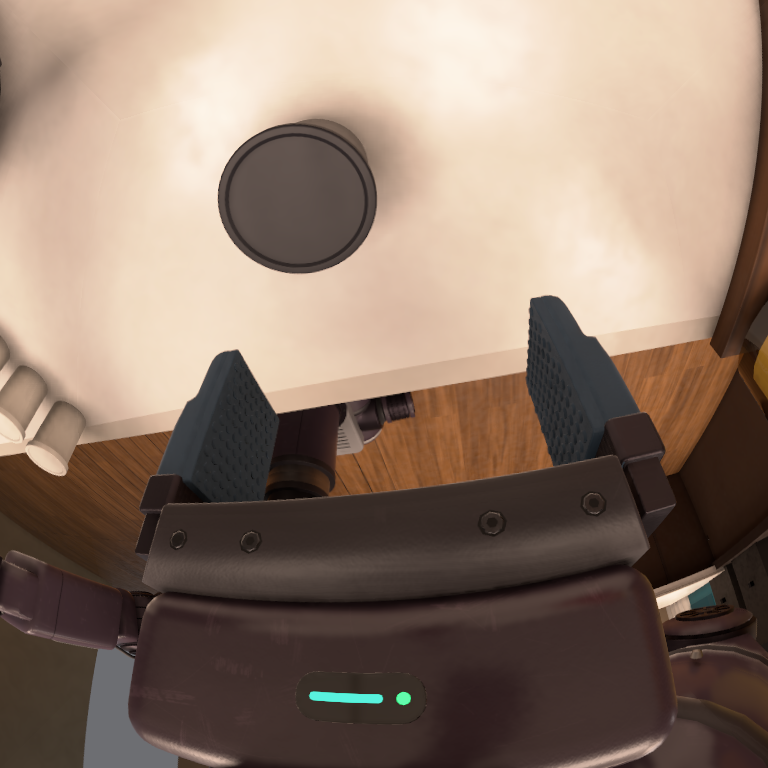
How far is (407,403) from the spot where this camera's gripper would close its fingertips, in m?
0.944

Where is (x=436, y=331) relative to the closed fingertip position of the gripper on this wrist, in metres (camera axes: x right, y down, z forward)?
(0.050, -0.046, 0.251)

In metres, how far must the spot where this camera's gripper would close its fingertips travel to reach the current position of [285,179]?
0.137

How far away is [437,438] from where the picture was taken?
206.3 centimetres

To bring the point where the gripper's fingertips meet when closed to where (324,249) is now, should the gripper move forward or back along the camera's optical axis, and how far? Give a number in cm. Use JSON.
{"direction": "forward", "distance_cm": 9.5}

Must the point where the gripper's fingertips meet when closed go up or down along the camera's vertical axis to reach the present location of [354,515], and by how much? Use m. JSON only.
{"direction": "down", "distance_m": 0.029}

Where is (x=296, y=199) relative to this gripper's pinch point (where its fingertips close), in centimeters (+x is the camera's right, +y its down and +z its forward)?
(-5.2, -9.9, 7.1)

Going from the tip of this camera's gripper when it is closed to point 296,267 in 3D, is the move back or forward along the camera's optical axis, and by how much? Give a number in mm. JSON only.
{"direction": "forward", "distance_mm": 101}

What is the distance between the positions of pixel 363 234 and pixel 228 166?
0.089 metres

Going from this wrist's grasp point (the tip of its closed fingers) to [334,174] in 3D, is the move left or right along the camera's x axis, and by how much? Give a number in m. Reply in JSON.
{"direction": "left", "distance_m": 0.029}

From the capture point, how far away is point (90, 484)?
2.526 metres

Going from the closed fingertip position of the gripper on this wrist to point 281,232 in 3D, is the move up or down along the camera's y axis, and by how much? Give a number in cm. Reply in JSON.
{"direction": "up", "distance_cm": 8.4}

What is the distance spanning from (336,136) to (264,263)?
0.091m

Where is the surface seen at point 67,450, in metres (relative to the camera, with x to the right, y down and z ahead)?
(-0.450, 0.095, 0.423)

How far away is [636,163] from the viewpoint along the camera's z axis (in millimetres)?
250

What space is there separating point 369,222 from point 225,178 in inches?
3.47

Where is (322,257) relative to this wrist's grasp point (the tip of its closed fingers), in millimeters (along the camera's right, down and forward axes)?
(-39, -72, 99)

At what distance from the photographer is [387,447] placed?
2110 mm

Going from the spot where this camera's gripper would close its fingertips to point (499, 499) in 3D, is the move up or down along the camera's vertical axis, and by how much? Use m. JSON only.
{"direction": "down", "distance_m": 0.026}

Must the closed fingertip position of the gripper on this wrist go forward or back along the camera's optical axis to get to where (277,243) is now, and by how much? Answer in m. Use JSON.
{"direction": "forward", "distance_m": 0.090}
